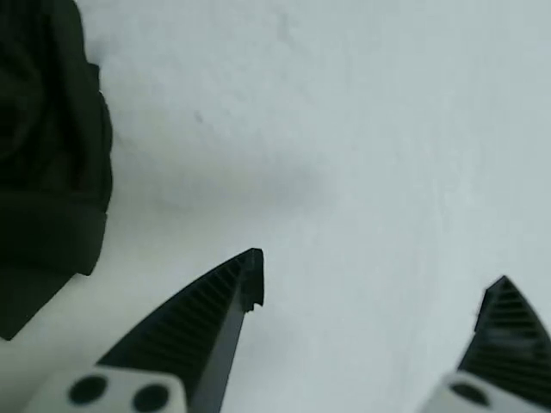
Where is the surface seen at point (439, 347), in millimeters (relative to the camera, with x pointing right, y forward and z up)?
(77, 194, -70)

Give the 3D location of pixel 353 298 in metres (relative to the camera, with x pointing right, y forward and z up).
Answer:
(0.034, 0.192, -0.045)

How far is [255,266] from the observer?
0.410 ft

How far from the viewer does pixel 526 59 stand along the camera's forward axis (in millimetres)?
203

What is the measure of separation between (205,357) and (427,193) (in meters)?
0.148

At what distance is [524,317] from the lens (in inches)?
3.76

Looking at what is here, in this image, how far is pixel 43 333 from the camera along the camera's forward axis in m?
0.181

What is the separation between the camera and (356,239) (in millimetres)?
193

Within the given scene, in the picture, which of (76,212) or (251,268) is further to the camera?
(76,212)

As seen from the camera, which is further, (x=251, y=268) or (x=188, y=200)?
(x=188, y=200)

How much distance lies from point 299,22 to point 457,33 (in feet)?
0.268

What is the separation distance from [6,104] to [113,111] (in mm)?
43

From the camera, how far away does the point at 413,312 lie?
0.194 metres

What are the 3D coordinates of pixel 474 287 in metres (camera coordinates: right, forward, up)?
(0.096, 0.197, -0.041)

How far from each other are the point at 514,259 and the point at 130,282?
0.627 ft

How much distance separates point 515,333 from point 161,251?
0.148m

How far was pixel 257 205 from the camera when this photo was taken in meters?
0.190

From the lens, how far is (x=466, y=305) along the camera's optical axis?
7.73 inches

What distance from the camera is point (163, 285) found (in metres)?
0.186

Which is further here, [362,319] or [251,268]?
[362,319]

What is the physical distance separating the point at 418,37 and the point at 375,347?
6.20 inches
